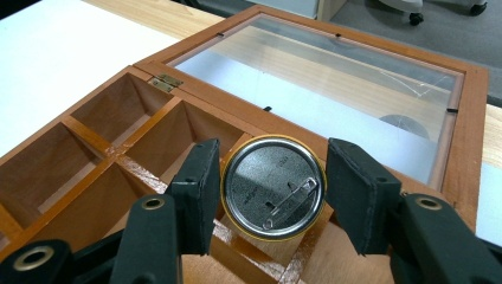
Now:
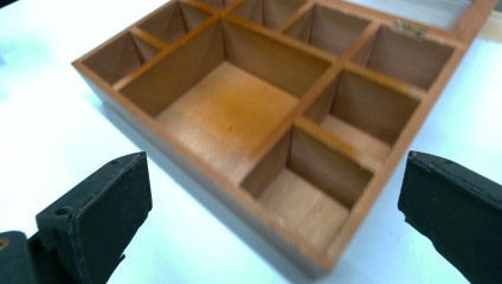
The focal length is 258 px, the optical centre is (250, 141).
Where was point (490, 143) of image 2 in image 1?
out of view
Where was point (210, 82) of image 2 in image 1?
hidden
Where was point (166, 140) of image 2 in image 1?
out of view
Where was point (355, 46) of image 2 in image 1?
[311, 239]
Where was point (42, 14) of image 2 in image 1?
out of view
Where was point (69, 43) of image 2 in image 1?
out of view
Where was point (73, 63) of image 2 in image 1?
out of view
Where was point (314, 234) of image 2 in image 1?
out of view
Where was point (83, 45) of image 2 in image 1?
out of view
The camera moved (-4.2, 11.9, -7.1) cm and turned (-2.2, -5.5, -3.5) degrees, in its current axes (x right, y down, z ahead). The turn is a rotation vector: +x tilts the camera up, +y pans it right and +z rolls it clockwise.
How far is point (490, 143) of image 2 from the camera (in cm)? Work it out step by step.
In image 1: out of view, so can't triangulate
Depth ≈ 19.8 cm
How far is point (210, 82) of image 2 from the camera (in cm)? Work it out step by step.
In image 1: hidden, so can't triangulate
Depth ≈ 26.5 cm
